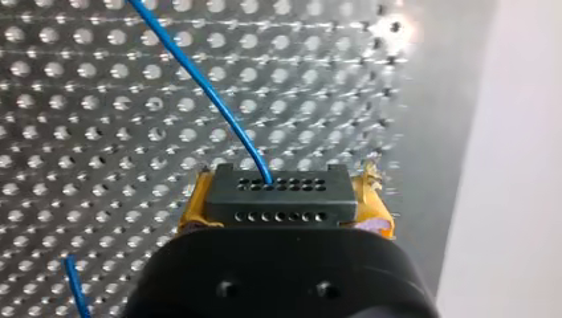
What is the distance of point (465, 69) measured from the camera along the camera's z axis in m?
0.288

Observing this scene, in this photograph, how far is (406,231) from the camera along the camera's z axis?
0.331 meters

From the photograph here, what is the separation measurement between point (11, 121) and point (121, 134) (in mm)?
68

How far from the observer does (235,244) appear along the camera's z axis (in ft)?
0.274

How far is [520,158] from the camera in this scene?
1.125 ft

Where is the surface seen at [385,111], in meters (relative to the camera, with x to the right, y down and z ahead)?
(0.076, -0.043, 0.296)

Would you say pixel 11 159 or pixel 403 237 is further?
pixel 403 237

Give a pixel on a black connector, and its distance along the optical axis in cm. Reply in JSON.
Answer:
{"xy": [276, 198], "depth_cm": 11.5}

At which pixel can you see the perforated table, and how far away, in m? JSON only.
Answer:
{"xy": [80, 133], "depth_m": 0.266}

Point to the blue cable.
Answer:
(203, 84)

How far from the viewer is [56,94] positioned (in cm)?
25.7

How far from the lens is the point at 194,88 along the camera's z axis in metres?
0.265

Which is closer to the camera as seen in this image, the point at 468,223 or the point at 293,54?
the point at 293,54

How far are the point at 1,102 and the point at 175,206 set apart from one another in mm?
128

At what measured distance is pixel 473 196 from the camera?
35.1 cm

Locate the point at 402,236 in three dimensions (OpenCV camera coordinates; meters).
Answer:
(0.099, 0.055, 0.332)

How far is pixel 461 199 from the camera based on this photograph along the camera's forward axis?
13.81 inches

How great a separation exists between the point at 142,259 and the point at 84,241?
0.140 feet

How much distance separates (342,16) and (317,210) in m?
0.189

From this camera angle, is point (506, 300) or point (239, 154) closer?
point (239, 154)
